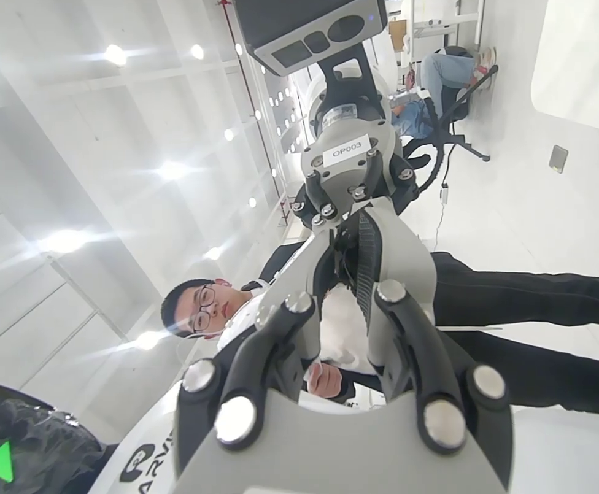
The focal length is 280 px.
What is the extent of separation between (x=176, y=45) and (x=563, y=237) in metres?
6.833

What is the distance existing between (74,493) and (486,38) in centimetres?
308.4

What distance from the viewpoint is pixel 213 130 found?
20.100 feet

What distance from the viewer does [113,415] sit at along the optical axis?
16.304 ft

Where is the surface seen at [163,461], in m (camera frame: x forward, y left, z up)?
(0.308, 0.127, -0.207)

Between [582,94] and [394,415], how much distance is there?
1.693 feet

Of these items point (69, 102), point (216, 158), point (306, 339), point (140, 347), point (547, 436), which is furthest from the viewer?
point (216, 158)

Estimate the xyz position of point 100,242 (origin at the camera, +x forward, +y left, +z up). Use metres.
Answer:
(4.867, 3.047, 0.104)

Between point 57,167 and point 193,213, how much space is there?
1977 millimetres

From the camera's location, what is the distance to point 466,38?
7.397 ft

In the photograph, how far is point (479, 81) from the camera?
6.091ft

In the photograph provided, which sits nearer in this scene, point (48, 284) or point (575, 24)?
point (575, 24)

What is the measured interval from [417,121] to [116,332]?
5.520 metres

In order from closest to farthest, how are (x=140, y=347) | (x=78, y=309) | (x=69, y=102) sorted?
(x=69, y=102), (x=78, y=309), (x=140, y=347)

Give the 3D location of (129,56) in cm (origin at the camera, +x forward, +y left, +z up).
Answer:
(486.9, 277.2, 321.7)

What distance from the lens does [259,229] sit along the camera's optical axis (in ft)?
23.812

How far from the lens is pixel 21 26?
3939mm

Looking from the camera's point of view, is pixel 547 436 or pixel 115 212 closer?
pixel 547 436

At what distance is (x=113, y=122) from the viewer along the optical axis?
187.02 inches

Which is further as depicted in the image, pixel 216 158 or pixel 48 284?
pixel 216 158

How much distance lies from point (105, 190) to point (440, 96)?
4.892m

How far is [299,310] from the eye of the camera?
0.094 metres

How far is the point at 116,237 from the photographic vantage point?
482.2 centimetres
